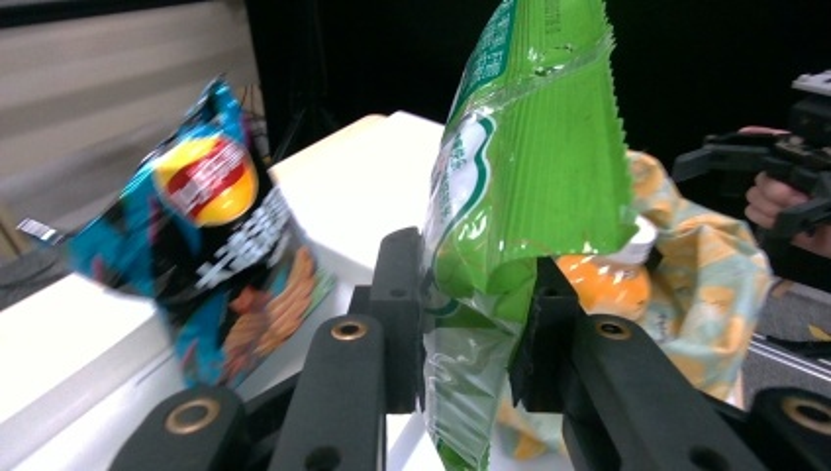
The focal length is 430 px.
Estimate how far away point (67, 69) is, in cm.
120.5
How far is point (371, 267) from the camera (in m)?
0.381
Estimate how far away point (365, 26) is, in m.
1.371
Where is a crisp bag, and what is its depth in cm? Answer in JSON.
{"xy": [195, 244], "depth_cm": 25.1}
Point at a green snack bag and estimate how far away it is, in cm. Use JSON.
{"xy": [530, 185], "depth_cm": 6.6}
